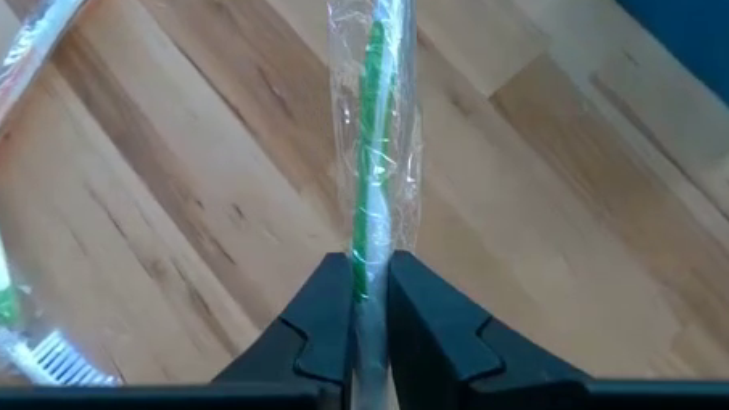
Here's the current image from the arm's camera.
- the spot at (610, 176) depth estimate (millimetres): 221
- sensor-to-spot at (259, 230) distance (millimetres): 194
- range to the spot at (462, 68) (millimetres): 223
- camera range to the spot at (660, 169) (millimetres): 225
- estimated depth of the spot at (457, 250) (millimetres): 204
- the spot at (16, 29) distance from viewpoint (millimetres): 198
